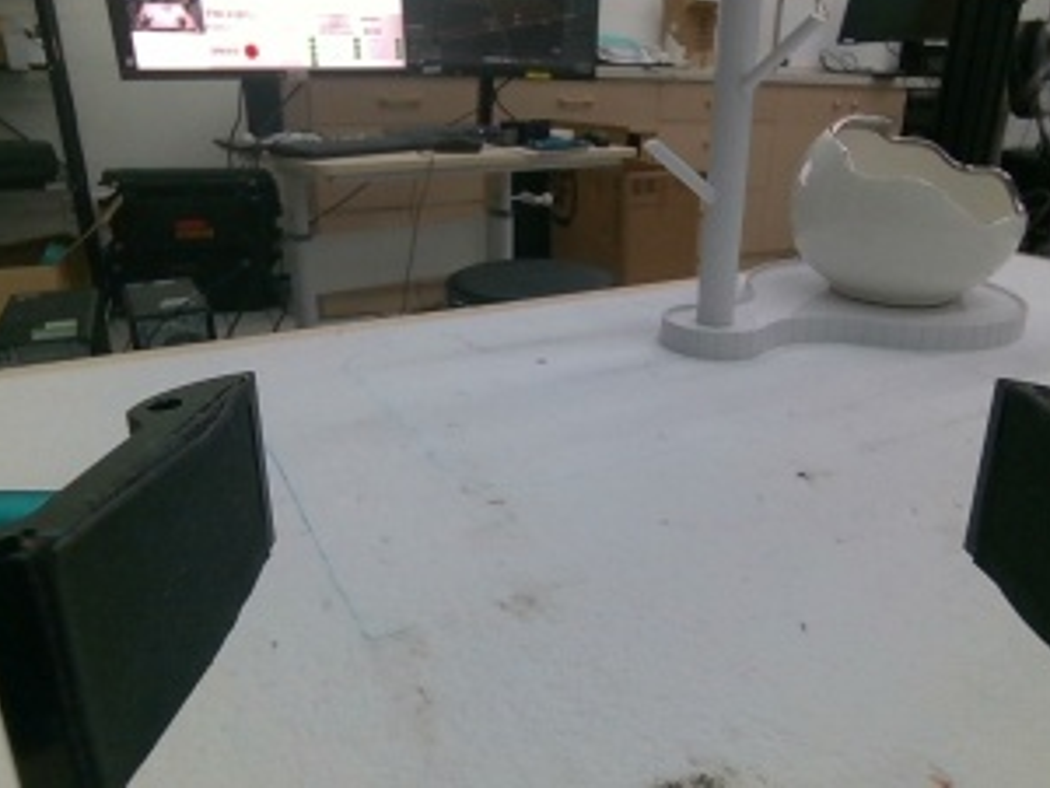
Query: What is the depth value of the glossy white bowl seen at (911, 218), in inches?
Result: 16.4 in
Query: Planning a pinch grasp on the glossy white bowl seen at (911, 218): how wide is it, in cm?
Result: 12.2 cm
